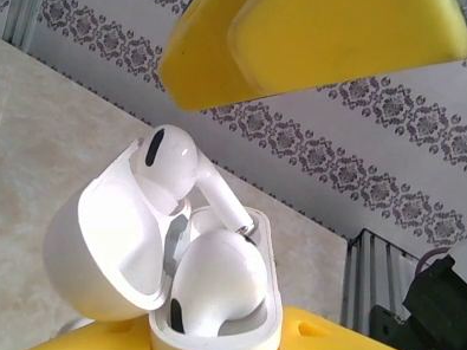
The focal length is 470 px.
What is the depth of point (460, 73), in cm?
67.8
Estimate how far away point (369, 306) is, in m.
0.606
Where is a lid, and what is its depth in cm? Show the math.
Position in the image: (105, 235)
Opposite edges: (77, 193), (166, 296)
Span in pixels = √((166 − 77)² + (296 − 193)²) = 136 px
Real span ≈ 2.1 cm
Distance from the camera = focal length × real span ÷ span in pixels = 470 × 2.1 ÷ 136 = 7.3 cm
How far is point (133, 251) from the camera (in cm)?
7.5
